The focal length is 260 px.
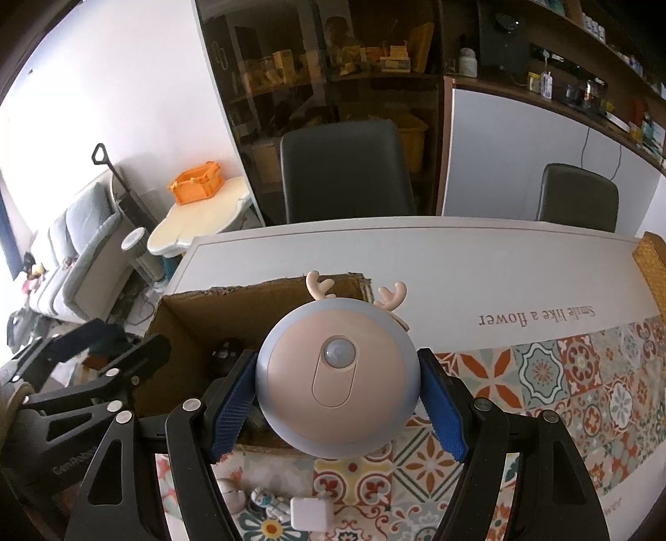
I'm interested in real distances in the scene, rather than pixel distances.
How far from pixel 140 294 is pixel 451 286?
2.055 m

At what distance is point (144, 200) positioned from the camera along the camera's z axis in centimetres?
145.6

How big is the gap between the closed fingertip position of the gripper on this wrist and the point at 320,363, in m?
0.037

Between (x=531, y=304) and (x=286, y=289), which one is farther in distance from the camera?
(x=531, y=304)

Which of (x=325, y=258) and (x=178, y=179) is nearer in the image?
(x=325, y=258)

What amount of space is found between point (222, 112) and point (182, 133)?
2.010ft

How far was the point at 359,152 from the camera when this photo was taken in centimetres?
69.5

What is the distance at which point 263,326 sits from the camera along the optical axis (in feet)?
0.917

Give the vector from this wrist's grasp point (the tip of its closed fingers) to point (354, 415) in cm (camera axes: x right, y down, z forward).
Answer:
(0.5, 1.1, -4.3)

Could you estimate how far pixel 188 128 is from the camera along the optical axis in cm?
109.6

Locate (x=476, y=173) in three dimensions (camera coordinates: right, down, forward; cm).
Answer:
(53.2, -43.1, 80.8)

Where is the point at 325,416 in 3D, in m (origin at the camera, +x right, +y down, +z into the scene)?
(-0.004, 0.048, 0.087)

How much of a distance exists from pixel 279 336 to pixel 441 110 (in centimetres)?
103.1

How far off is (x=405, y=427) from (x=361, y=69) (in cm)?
108.1

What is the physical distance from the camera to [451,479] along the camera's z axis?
0.704ft

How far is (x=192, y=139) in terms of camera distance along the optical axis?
45.52 inches

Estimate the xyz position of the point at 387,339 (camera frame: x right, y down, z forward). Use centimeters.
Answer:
(2.0, 2.1, 9.9)

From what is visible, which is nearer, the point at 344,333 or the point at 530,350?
the point at 344,333

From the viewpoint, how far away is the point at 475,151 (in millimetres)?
739

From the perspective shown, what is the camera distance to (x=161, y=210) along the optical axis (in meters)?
1.549

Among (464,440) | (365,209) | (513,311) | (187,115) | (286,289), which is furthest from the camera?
(187,115)

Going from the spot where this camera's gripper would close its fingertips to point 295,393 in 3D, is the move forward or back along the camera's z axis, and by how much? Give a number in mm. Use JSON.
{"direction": "back", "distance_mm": 38}

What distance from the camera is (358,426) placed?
8.6 centimetres

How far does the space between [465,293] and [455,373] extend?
13.6 cm

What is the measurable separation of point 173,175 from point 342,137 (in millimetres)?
1312

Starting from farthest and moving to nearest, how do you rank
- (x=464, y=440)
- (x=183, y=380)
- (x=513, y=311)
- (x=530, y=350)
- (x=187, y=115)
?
(x=187, y=115) > (x=513, y=311) > (x=530, y=350) > (x=183, y=380) > (x=464, y=440)

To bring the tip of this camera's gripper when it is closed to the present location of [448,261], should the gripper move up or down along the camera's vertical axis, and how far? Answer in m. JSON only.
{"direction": "up", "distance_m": 0.080}
